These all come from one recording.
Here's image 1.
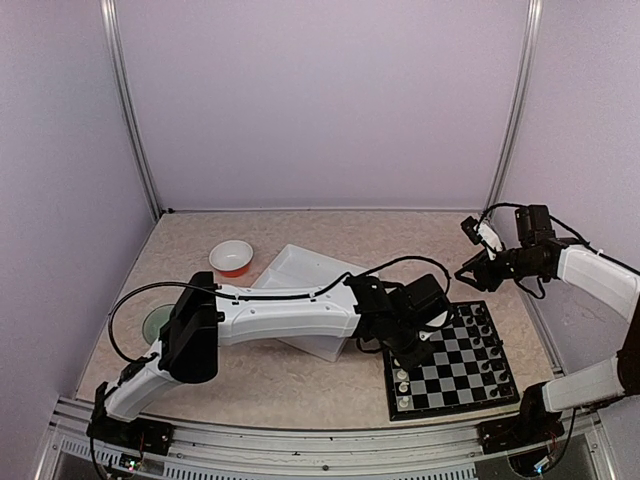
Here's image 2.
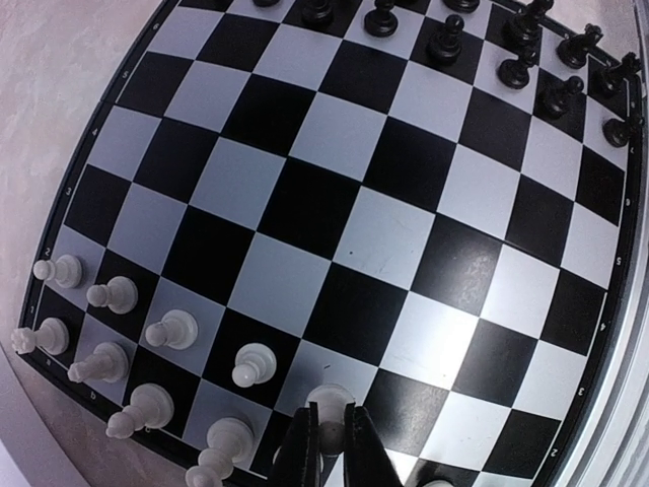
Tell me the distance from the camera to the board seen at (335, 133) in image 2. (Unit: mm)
Approximately 141 millimeters.

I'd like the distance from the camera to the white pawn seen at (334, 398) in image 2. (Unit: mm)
Approximately 96 millimeters.

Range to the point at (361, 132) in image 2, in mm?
Approximately 141 millimeters.

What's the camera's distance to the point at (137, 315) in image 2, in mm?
Approximately 135 millimeters.

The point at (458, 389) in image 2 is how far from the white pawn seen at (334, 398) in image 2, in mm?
Approximately 62 millimeters.

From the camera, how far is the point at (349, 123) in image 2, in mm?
Approximately 142 millimeters.

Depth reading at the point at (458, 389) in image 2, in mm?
Approximately 129 millimeters.

